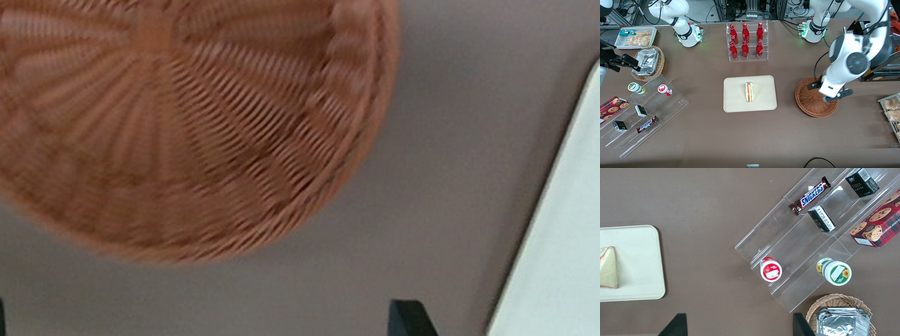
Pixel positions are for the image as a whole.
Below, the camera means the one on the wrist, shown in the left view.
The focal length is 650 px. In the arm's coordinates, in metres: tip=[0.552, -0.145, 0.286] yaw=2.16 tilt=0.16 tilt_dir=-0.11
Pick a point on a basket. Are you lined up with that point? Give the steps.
Basket: pixel (154, 15)
Spot straight below the gripper: (272, 60)
Gap right in the picture ≈ -0.077 m
Gap up in the picture ≈ 0.029 m
Picture right, in the arm's axes = (cos(yaw), sin(yaw)) = (cos(2.16), sin(2.16)) = (-0.556, 0.831)
Picture up, in the arm's axes = (-sin(yaw), cos(yaw)) = (-0.831, -0.556)
Move = gap right × picture right + gap up × picture up = -0.077 × (-0.556, 0.831) + 0.029 × (-0.831, -0.556) = (0.019, -0.080) m
Target = tip + move = (0.552, -0.145) + (0.019, -0.080) = (0.571, -0.225) m
Distance to move = √(0.019² + (-0.080)²) = 0.082 m
Lined up (within 0.02 m)? 0.082 ≥ 0.02, so no
